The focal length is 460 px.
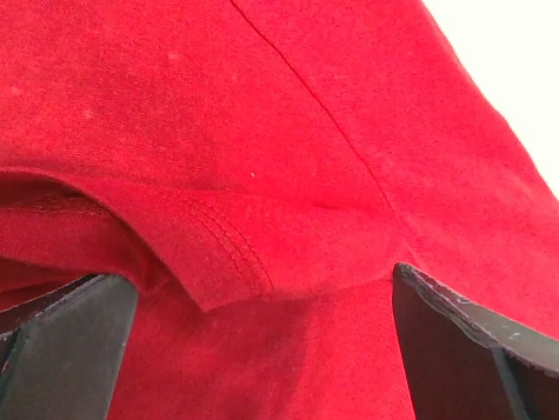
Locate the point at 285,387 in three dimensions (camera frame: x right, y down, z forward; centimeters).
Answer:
(0.3, 7.9, 20.4)

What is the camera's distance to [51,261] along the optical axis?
0.425 feet

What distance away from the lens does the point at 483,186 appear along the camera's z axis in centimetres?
26.7

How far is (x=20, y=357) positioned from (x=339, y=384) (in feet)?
0.56

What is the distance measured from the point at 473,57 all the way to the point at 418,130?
0.224 feet

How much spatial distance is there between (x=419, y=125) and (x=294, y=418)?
0.509 ft

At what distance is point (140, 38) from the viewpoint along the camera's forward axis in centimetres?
15.4

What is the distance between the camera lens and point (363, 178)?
0.21 metres

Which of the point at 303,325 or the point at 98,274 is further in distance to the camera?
the point at 303,325

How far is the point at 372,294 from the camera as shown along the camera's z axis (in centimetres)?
23.0

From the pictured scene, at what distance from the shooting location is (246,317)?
18.9cm

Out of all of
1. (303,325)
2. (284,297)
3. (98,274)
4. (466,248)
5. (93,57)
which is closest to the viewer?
(98,274)

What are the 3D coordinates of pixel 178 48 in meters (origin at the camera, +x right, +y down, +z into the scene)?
(-0.035, -0.056, 0.161)

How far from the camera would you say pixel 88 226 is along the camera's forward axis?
0.14m

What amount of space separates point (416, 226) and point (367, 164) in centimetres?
4.5

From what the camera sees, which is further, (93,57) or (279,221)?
(279,221)

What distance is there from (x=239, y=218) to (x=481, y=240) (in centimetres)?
17.8

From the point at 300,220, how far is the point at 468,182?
0.430 feet

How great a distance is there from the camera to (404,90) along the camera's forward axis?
22.6 centimetres

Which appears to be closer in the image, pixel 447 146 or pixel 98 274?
pixel 98 274

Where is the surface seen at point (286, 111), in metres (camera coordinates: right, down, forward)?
(0.003, -0.040, 0.189)

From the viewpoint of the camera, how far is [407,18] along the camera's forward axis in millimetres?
220

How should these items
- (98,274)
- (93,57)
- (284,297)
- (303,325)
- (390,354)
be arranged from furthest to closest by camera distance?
(390,354)
(303,325)
(284,297)
(93,57)
(98,274)
